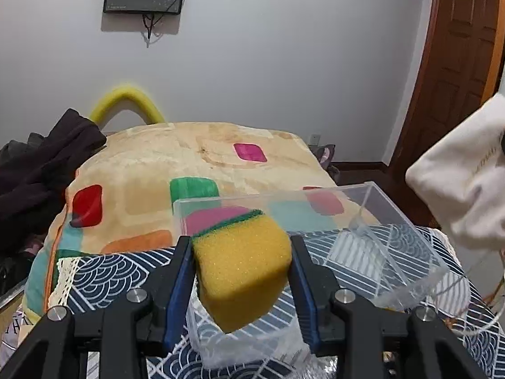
In image terms, the vertical direction the pouch must move to reach the yellow sponge is down.
To reach the yellow sponge, the pouch would have to move horizontally in the image, toward the left.
